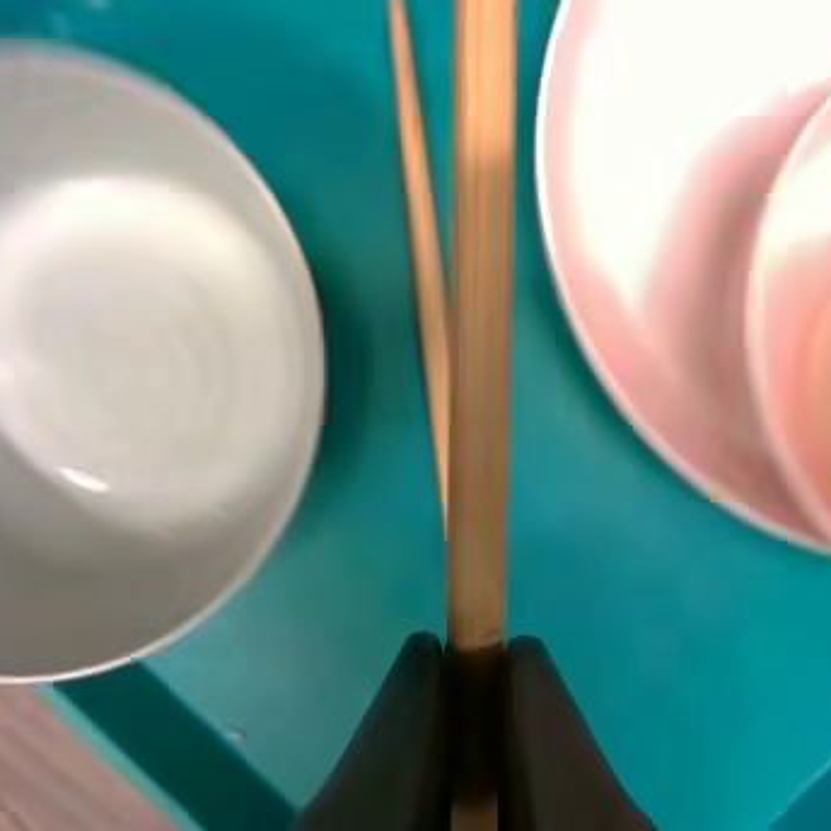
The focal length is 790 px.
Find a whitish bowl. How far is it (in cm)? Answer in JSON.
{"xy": [10, 358], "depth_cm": 19.0}
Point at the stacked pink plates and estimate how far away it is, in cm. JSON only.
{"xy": [675, 276], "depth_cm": 18.7}
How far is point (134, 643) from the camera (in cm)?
14.9
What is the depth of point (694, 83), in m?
0.185
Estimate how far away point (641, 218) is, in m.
0.186
